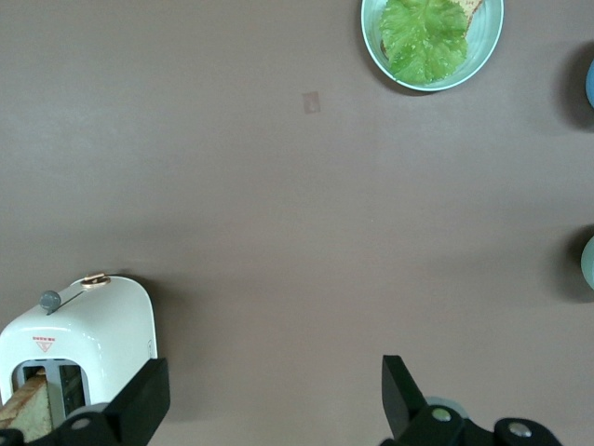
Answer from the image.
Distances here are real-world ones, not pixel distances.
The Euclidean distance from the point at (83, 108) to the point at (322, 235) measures 40 cm.
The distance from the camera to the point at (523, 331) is 61 cm.
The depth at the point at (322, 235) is 57 cm.
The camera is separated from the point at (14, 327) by 41 cm.
